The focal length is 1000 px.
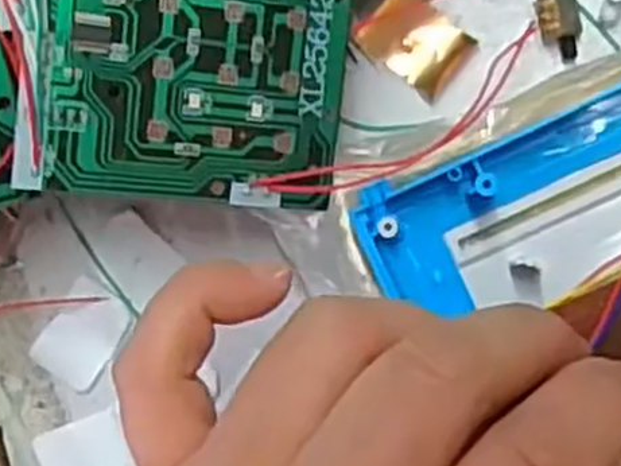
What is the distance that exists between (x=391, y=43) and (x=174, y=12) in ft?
0.234

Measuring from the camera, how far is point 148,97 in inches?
8.84

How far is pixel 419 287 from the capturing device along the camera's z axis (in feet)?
0.785

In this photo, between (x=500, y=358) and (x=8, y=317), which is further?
(x=8, y=317)

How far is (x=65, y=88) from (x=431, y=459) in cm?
11.4

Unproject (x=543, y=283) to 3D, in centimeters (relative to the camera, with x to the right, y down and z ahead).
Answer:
(5.6, 1.2, 23.9)

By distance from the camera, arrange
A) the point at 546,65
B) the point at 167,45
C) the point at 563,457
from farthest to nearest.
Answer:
the point at 546,65 > the point at 167,45 > the point at 563,457

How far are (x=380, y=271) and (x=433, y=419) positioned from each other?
71 millimetres

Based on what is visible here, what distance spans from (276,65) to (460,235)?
60 millimetres

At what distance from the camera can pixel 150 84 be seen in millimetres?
224

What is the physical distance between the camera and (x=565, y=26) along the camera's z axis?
261 millimetres

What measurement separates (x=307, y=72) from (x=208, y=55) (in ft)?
0.080

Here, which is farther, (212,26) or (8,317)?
(8,317)

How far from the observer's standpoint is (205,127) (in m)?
0.229

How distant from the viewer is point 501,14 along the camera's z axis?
26.7 centimetres

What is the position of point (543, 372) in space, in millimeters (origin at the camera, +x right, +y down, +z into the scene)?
(42, 25, 181)

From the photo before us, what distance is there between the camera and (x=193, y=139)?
0.229 m

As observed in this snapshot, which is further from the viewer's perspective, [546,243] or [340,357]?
[546,243]

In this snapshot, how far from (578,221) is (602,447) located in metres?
0.080

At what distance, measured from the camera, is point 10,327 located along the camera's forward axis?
292 mm

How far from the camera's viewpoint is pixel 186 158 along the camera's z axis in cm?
22.9

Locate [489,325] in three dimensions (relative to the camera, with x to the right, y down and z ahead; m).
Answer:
(0.032, 0.017, 0.181)

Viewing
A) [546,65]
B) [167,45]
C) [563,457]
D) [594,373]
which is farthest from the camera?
[546,65]
